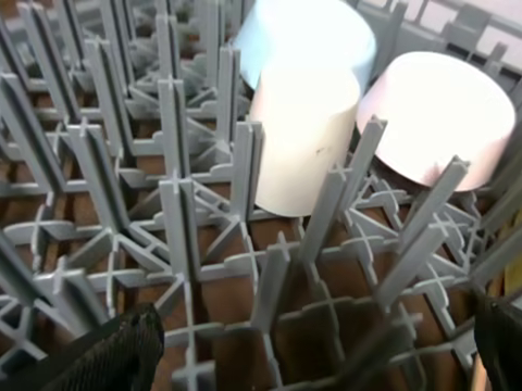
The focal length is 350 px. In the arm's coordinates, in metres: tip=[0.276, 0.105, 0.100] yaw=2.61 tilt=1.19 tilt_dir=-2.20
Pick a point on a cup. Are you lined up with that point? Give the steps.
Cup: at (301, 129)
Where the gripper would land if lowered straight down: below the picture
Offset right in the picture ≈ 0.002 m
Offset up in the picture ≈ 0.116 m
Picture right, in the arm's axes = (cos(yaw), sin(yaw)) = (cos(2.61), sin(2.61)) = (-0.862, 0.507)
Picture up, in the arm's axes = (-sin(yaw), cos(yaw)) = (-0.507, -0.862)
Move = offset right × picture right + offset up × picture up = 0.002 × (-0.862, 0.507) + 0.116 × (-0.507, -0.862) = (-0.061, -0.099) m
Goal = tip + move = (0.276, 0.105) + (-0.061, -0.099) = (0.215, 0.006) m
Distance to move = √((-0.061)² + (-0.099)²) = 0.116 m
Lined up (within 0.02 m)? 0.116 ≥ 0.02, so no
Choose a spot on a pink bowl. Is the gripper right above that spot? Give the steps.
Pink bowl: at (440, 114)
Where the gripper would land if lowered straight down: below the picture
Offset right in the picture ≈ 0.093 m
Offset up in the picture ≈ 0.154 m
Picture right, in the arm's axes = (cos(yaw), sin(yaw)) = (cos(2.61), sin(2.61)) = (-0.862, 0.507)
Picture up, in the arm's axes = (-sin(yaw), cos(yaw)) = (-0.507, -0.862)
Move = offset right × picture right + offset up × picture up = 0.093 × (-0.862, 0.507) + 0.154 × (-0.507, -0.862) = (-0.158, -0.086) m
Goal = tip + move = (0.276, 0.105) + (-0.158, -0.086) = (0.118, 0.019) m
Distance to move = √((-0.158)² + (-0.086)²) = 0.180 m
Lined up (within 0.02 m)? 0.180 ≥ 0.02, so no
